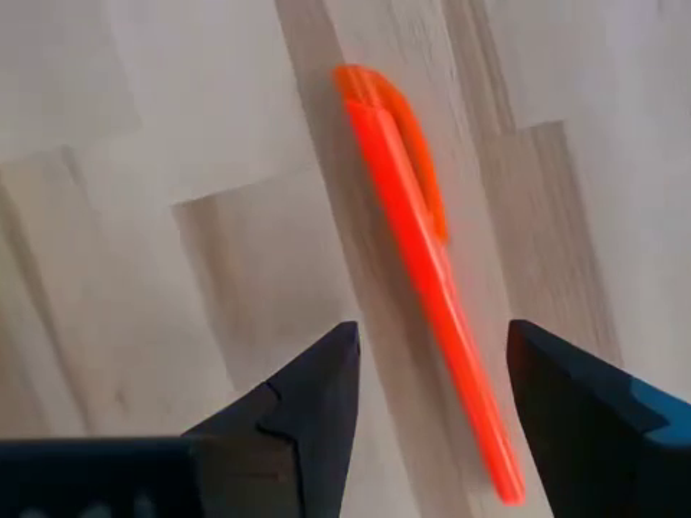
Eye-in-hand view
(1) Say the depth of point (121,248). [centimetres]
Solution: approx. 14 centimetres
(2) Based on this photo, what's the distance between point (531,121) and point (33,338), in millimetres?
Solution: approx. 161 millimetres
